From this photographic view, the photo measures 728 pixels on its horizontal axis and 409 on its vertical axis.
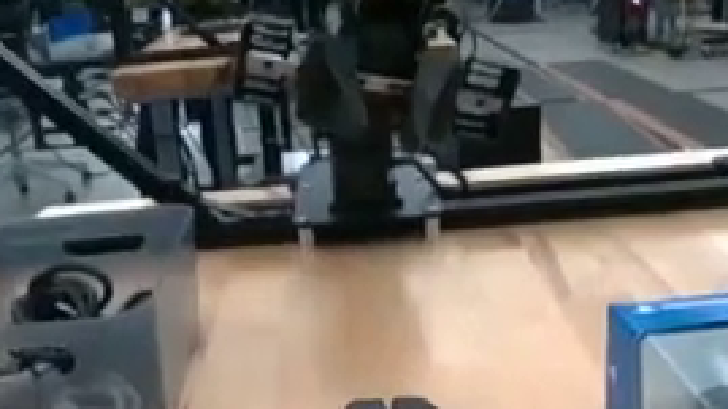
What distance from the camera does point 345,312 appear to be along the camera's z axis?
60.9cm

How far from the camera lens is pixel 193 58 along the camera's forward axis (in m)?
2.052

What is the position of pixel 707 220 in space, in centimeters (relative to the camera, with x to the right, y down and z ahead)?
(28.2, 1.5, 73.9)

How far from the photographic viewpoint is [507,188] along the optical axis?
810 millimetres

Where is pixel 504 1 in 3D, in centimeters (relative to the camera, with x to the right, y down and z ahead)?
(87.5, -126.4, 572.1)

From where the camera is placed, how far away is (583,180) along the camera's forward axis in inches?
32.09

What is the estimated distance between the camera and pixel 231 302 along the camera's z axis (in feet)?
2.123

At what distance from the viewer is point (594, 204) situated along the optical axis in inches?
30.28

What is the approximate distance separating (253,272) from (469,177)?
0.259 m

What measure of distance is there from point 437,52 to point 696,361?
274 mm

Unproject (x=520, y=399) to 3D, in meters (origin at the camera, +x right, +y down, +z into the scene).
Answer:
(0.085, 0.107, 0.477)

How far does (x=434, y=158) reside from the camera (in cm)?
84.1

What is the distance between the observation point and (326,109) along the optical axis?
1.878ft

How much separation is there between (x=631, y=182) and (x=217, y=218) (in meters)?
0.372

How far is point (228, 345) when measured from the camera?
1.883 feet

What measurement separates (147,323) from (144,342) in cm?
1.0
